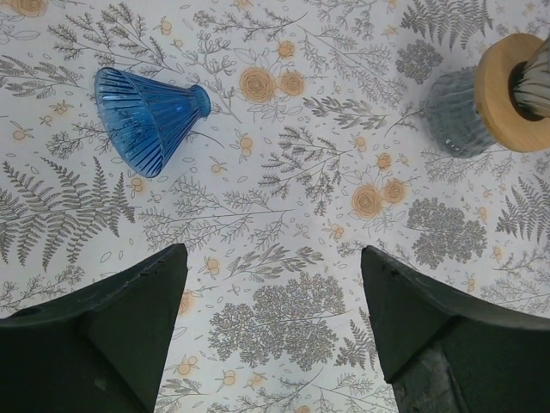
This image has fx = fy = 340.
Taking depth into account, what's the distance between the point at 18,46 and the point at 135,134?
124 mm.

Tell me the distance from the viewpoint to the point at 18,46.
299 mm.

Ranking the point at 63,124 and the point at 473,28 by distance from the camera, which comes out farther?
The point at 473,28.

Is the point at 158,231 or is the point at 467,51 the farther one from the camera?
The point at 467,51.

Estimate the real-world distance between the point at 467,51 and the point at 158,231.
462 mm.

